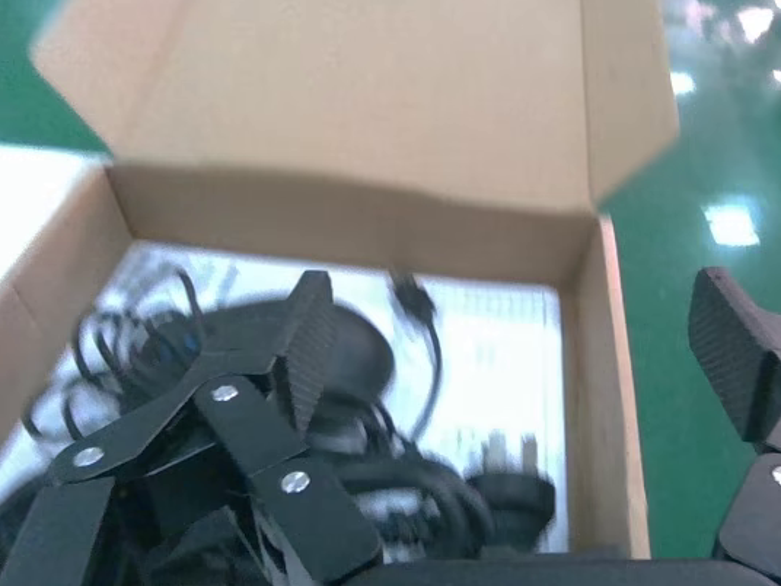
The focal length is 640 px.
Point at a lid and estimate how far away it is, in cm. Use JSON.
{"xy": [413, 45], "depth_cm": 35.5}
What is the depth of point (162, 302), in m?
0.32
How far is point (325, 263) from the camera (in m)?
0.35
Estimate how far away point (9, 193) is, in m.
0.36
